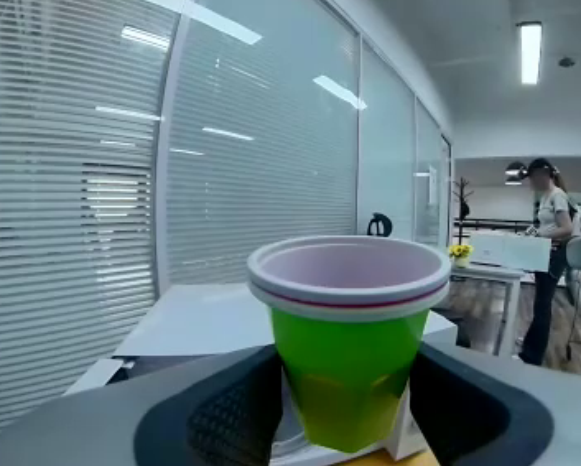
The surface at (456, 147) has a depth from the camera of 12.3 feet.
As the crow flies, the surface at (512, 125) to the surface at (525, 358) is 12.9 feet.
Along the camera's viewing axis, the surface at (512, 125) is 9.9 feet out.
